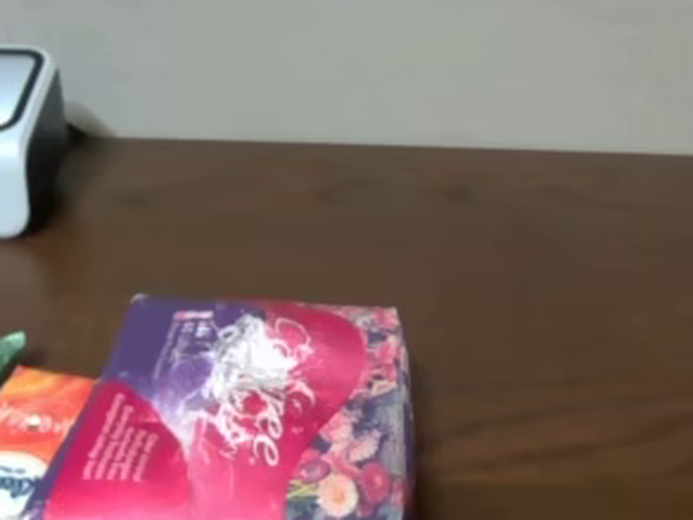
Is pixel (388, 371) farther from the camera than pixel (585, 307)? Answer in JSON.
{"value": false}

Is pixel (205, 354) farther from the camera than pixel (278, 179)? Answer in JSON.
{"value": false}

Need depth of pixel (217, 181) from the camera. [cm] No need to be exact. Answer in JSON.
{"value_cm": 53}

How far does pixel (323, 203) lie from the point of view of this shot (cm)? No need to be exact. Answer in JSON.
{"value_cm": 51}

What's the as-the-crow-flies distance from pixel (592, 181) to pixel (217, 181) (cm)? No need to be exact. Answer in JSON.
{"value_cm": 26}

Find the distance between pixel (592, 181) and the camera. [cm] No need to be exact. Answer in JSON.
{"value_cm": 55}

